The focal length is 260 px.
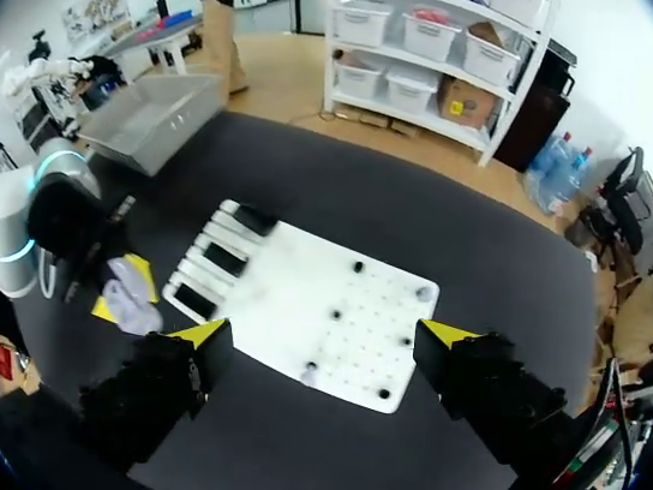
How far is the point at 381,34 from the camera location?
0.952 m

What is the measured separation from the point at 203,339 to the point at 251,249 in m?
0.218

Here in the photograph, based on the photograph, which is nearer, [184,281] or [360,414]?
[360,414]

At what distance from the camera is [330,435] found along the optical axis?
208 mm

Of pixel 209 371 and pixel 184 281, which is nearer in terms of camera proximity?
pixel 209 371

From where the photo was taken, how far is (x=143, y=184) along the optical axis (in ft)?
1.164

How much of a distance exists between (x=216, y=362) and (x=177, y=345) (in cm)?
2.4

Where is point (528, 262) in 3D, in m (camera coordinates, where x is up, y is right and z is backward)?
(-0.030, 0.302, -0.292)

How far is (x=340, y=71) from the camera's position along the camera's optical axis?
4.254ft

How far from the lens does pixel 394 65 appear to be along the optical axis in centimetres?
125.8

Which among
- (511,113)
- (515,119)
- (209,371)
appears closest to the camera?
(209,371)

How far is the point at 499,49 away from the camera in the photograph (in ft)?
2.339

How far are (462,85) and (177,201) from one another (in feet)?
5.025

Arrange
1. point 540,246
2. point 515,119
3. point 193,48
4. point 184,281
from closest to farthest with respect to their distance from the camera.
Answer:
point 184,281, point 540,246, point 515,119, point 193,48

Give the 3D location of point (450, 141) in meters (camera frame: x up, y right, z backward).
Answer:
(0.705, 0.849, -1.485)

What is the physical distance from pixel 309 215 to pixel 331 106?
5.019 ft

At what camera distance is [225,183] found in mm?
352

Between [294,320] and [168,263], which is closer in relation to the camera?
[294,320]

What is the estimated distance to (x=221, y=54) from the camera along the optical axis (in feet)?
4.257

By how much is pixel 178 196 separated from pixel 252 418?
0.324 meters

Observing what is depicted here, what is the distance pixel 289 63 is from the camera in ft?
6.602

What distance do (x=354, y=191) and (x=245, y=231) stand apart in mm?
156

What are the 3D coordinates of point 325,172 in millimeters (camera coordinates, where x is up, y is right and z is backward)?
(106, -1, -361)
